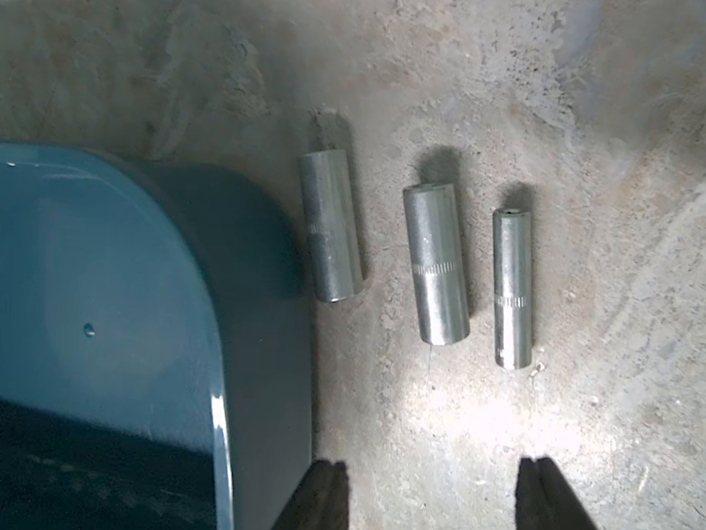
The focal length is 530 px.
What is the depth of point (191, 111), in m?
0.196
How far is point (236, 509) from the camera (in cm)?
13.2
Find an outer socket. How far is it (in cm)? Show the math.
Location: (438, 272)
Endpoints: (427, 184), (447, 344)
Size in pixels = √((447 - 427)² + (344 - 184)²) = 161 px
Physical size ≈ 4.7 cm
Distance from the camera = focal length × physical size / size in pixels = 530 × 4.7 / 161 = 15.5 cm
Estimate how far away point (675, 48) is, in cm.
14.8
